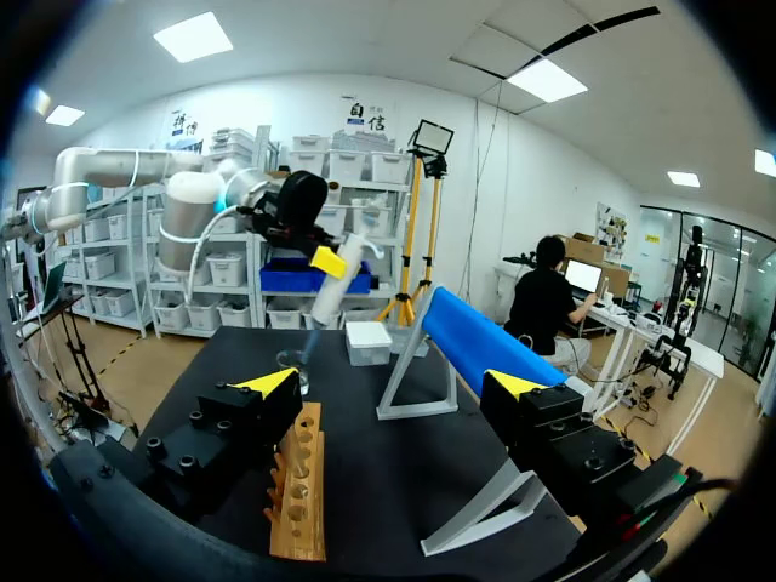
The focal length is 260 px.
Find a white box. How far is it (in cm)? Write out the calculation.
Location: (367, 340)
Opposite edges: (346, 343), (391, 343)
Size in the image = 391 - 346 = 45 px
True size ≈ 11.0 cm
Depth = focal length · true size / size in the image = 260 · 11.0 / 45 = 63.6 cm
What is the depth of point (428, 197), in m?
2.38
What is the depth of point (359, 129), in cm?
210.5
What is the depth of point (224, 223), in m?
1.63
